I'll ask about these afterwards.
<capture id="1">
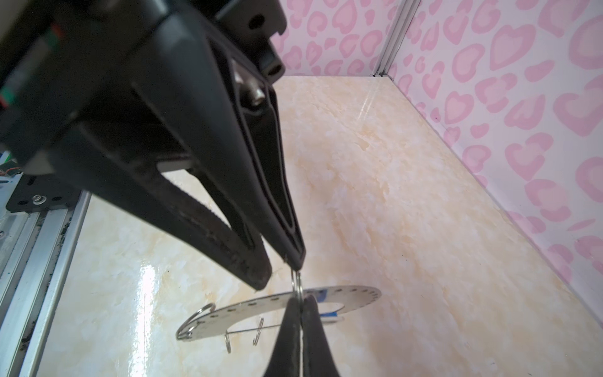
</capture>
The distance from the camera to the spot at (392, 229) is 14.1 inches.
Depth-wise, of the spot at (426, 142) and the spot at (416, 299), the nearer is the spot at (416, 299).
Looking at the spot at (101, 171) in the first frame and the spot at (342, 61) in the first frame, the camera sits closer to the spot at (101, 171) in the first frame.
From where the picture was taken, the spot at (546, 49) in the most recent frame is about 14.3 inches away.
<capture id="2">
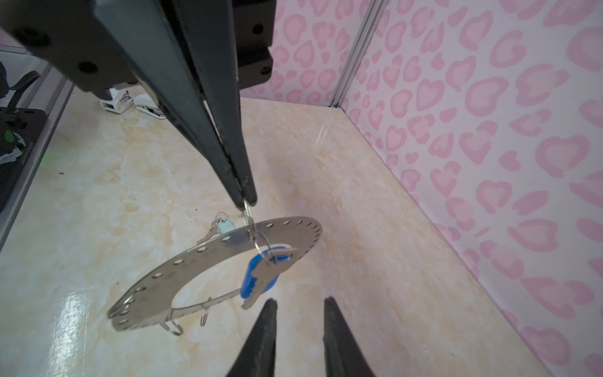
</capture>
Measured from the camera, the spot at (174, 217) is 12.8 inches away.
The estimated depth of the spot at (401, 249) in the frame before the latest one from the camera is 13.4 inches.
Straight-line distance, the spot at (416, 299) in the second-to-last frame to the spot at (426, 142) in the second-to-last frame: 14.2 inches.
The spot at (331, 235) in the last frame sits 15.6 inches from the camera.
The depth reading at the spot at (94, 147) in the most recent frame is 14.0 inches.
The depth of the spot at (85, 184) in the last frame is 12.3 inches.
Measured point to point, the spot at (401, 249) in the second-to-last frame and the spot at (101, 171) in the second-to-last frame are 14.5 inches apart.
